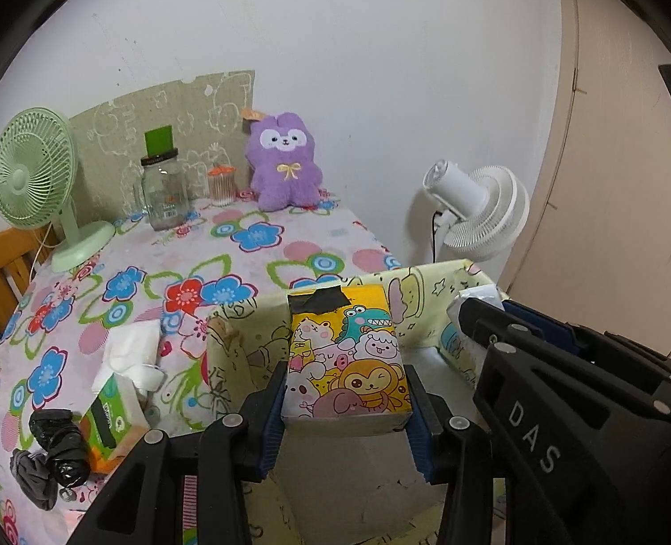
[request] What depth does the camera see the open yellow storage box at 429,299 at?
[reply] 20.0 centimetres
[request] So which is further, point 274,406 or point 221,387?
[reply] point 221,387
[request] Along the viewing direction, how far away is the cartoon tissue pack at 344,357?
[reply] 10.4 centimetres
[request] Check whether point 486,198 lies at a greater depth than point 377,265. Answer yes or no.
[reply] yes
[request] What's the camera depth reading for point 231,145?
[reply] 51.9 centimetres
